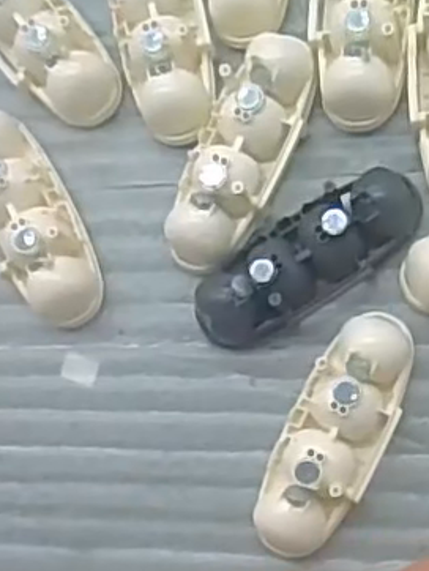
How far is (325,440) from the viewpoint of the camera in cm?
22.0

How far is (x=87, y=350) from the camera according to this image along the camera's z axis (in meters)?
0.253

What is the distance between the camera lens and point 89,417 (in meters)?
0.248

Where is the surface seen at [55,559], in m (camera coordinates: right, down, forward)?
(-0.042, 0.073, 0.243)

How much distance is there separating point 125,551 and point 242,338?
0.210ft

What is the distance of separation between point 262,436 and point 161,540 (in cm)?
3.8

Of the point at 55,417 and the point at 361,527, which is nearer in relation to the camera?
the point at 361,527

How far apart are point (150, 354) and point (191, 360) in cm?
1.2

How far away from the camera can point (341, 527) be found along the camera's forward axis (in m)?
0.226

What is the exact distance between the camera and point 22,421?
253mm

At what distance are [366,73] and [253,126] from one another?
0.031 m

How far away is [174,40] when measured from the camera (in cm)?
24.8

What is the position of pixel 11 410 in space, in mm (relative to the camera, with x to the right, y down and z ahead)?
(-55, 34, 255)

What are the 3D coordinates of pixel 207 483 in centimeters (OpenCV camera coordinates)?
(-0.2, 5.1, 23.6)

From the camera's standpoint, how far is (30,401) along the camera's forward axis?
254mm

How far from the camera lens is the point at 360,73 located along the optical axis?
234mm

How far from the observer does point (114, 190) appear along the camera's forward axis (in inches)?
10.24

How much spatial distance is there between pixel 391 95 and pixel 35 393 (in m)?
0.122

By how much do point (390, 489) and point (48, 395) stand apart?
95 mm

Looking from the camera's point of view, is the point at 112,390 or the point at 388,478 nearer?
the point at 388,478

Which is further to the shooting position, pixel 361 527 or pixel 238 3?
pixel 238 3
